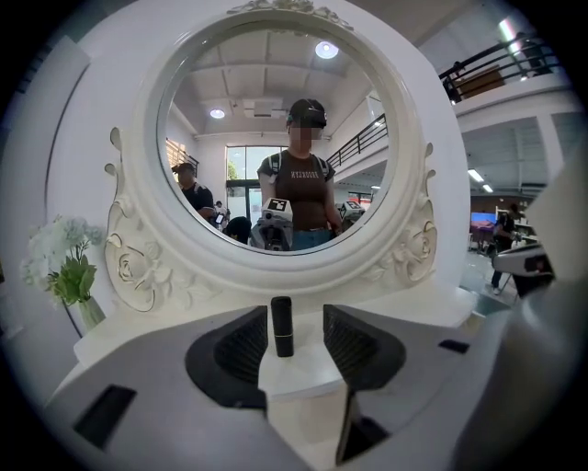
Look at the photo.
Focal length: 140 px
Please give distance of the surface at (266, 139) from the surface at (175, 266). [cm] 599.3
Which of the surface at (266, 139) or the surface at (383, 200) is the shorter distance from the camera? surface at (383, 200)
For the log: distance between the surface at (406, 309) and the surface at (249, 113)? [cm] 643.2
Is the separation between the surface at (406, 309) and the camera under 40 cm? yes
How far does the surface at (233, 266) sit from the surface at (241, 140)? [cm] 613.1
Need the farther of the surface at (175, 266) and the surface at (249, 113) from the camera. surface at (249, 113)
